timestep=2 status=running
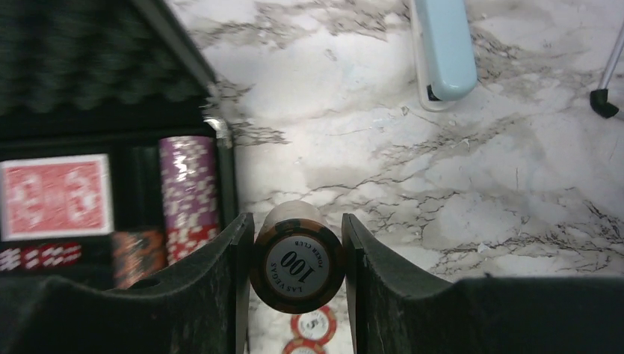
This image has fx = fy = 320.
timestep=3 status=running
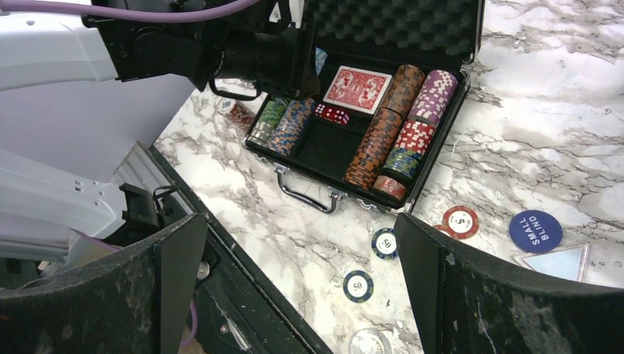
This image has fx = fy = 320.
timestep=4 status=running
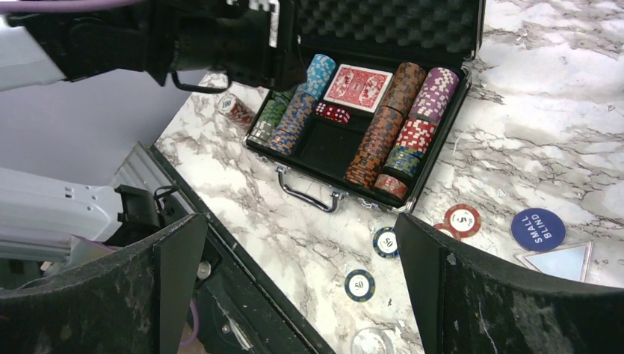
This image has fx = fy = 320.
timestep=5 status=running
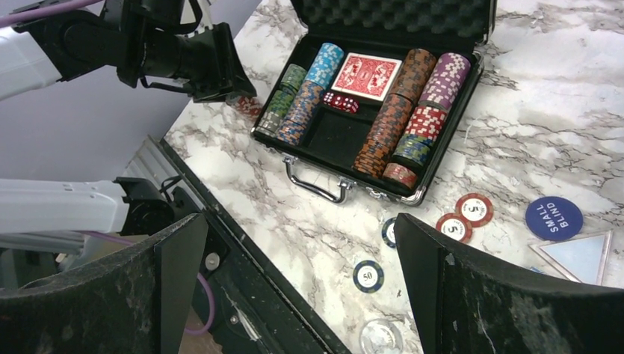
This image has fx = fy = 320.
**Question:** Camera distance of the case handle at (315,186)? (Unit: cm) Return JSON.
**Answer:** {"estimate_cm": 47.7}

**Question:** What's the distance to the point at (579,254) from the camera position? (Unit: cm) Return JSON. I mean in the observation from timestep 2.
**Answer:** {"estimate_cm": 27.0}

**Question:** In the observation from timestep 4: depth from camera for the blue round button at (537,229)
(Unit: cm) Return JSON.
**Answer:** {"estimate_cm": 34.1}

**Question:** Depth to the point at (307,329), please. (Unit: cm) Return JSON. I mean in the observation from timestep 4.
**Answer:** {"estimate_cm": 42.8}

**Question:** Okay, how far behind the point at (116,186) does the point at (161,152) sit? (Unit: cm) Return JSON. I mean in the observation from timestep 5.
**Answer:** {"estimate_cm": 24.8}

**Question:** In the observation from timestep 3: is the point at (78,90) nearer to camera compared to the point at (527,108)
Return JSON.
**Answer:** {"estimate": false}

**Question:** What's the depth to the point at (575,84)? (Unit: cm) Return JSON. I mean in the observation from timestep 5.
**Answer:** {"estimate_cm": 36.3}

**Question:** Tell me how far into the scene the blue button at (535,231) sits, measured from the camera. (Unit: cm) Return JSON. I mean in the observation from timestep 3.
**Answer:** {"estimate_cm": 34.3}

